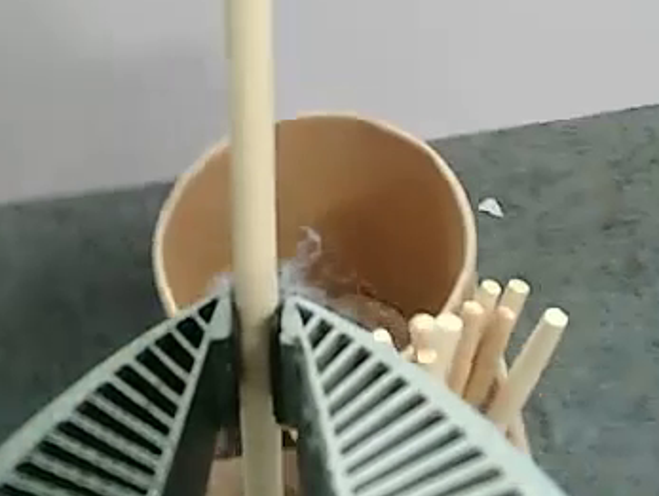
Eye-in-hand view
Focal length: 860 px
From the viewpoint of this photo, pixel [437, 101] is 423 mm away.
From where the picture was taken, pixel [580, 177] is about 417 mm away.
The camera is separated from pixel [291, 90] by 407 mm.
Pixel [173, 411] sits 106 mm from the camera.
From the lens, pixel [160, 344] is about 116 mm away.
